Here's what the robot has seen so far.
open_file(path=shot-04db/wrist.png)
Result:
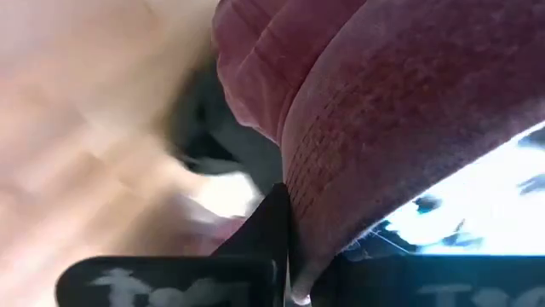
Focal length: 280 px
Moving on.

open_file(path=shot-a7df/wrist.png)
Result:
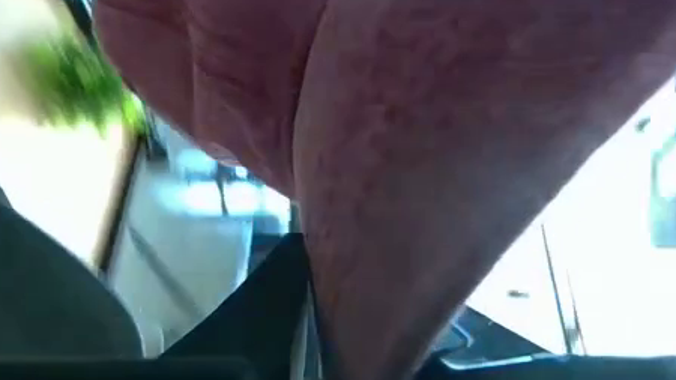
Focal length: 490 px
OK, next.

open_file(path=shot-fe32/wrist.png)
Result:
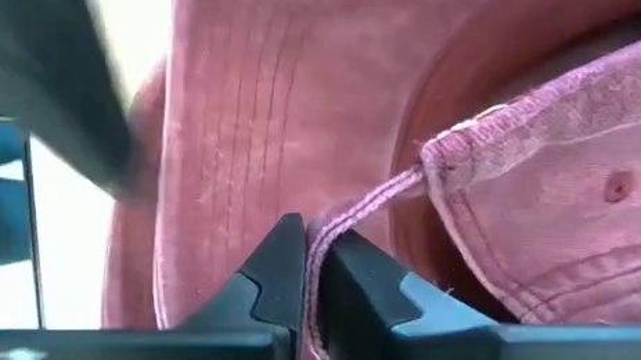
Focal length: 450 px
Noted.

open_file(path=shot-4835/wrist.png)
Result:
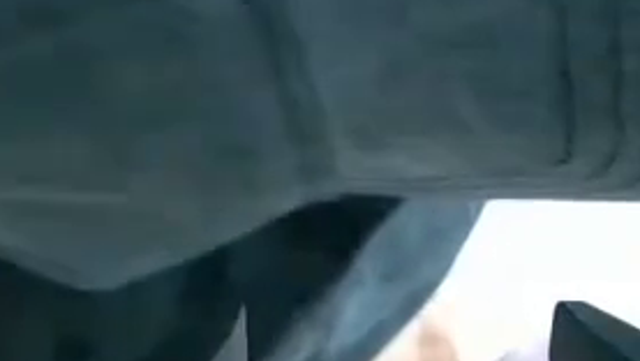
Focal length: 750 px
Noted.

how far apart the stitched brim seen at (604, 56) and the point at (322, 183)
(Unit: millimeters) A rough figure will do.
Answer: Roughly 43 mm in a straight line.
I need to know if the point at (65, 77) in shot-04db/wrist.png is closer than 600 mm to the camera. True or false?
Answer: True.
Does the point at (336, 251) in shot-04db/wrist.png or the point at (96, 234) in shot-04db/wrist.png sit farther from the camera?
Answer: The point at (96, 234) in shot-04db/wrist.png, it's more distant.
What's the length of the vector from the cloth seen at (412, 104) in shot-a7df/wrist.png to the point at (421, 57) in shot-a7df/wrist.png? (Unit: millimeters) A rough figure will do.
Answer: 7 mm or so.
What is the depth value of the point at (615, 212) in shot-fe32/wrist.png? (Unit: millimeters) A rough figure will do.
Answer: Maybe 148 mm.
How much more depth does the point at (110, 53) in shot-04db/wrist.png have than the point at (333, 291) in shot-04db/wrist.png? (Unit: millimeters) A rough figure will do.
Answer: The point at (110, 53) in shot-04db/wrist.png is 220 mm farther back.
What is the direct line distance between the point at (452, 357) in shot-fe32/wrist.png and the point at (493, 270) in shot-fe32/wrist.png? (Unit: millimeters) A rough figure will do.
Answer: The distance is about 109 mm.
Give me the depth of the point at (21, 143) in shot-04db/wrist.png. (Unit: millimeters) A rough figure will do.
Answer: Its depth is about 255 mm.
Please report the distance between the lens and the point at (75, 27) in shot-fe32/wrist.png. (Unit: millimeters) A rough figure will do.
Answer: About 71 mm.
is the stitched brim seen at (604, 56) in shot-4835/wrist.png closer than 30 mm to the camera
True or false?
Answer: False.
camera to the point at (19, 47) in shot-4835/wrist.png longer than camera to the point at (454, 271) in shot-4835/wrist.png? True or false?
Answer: False.
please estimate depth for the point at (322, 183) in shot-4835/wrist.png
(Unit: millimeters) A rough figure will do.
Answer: I'd estimate 108 mm.
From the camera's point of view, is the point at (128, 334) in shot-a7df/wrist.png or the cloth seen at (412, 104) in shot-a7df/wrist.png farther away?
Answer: I think the point at (128, 334) in shot-a7df/wrist.png.
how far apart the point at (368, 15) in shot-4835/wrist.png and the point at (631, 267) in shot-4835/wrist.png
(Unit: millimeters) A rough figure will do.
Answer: Straight line: 292 mm.
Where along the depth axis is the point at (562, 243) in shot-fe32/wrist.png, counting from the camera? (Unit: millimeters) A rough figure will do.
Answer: About 149 mm from the camera.
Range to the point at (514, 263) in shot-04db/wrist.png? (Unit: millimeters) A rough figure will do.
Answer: The depth is 35 mm.
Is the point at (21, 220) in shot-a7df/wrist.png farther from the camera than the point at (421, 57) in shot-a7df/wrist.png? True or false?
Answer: True.
